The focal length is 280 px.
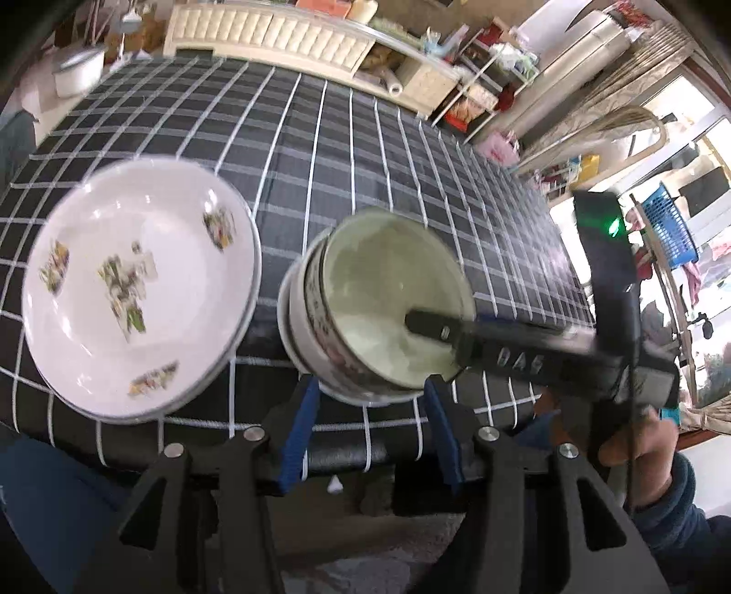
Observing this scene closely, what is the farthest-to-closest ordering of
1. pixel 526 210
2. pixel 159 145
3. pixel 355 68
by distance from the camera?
1. pixel 355 68
2. pixel 526 210
3. pixel 159 145

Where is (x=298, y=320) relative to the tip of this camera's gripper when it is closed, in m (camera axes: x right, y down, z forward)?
(-0.038, -0.028, 0.015)

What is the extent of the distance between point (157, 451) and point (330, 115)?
45.9cm

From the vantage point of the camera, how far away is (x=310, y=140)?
311 millimetres

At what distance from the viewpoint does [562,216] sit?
1.61 meters

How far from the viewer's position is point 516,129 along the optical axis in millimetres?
1508

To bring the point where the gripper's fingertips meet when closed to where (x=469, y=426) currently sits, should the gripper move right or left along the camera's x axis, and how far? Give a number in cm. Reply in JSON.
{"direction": "right", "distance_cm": 3.3}

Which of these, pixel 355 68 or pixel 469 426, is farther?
pixel 355 68

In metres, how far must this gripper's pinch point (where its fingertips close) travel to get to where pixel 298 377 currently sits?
0.09

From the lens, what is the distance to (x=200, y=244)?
7.56 inches

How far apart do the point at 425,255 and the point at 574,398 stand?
0.14 m

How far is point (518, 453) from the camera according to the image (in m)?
0.06

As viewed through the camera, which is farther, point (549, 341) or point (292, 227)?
point (292, 227)

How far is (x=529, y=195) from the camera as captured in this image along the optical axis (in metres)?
0.67

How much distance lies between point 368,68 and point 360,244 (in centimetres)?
180.1

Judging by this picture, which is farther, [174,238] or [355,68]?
[355,68]

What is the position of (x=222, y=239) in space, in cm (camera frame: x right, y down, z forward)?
(-11.1, -5.0, 18.6)

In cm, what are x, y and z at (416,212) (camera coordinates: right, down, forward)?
(6.2, -12.5, 35.3)

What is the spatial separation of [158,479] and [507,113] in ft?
7.12

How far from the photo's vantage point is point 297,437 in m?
0.09

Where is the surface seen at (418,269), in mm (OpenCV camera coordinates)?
(33, -26, 190)

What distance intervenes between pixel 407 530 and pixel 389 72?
2.24m

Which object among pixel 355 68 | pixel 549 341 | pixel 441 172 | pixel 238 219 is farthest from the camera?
pixel 355 68

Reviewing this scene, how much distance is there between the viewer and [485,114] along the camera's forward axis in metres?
1.45

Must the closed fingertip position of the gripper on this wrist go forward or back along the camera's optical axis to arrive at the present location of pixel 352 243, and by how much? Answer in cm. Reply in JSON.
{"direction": "forward", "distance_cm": 3.4}

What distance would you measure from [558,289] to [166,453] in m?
0.67

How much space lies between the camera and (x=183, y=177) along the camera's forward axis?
17.7cm
